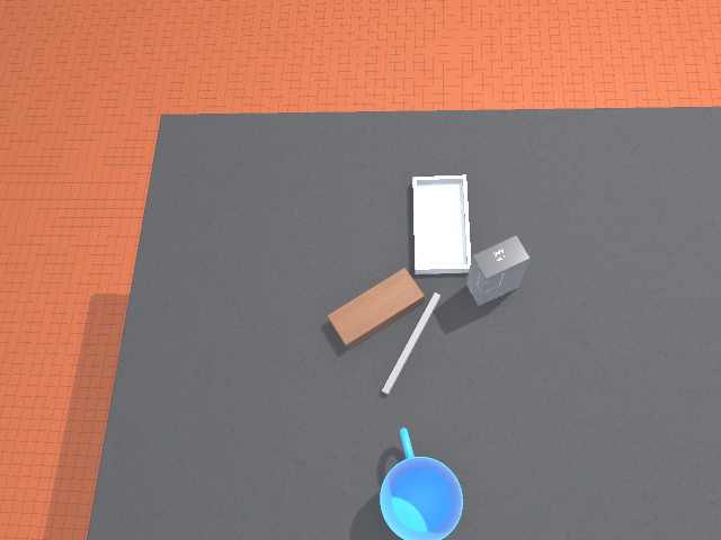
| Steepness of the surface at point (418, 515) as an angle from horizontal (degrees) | 0 |
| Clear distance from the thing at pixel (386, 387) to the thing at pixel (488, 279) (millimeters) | 44 |
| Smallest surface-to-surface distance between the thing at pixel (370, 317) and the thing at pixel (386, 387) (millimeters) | 8 |
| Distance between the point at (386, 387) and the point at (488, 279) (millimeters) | 212 |
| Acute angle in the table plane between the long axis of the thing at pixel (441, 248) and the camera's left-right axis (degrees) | 90 |
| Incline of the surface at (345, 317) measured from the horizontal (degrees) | 0 |
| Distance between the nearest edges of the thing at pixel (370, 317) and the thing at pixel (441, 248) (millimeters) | 12 |
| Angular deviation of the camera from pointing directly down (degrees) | 20 |
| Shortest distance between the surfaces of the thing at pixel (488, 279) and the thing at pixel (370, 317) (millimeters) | 67 |
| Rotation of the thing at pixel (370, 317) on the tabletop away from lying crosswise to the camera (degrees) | 32 |
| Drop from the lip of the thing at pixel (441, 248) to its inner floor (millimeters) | 16 |
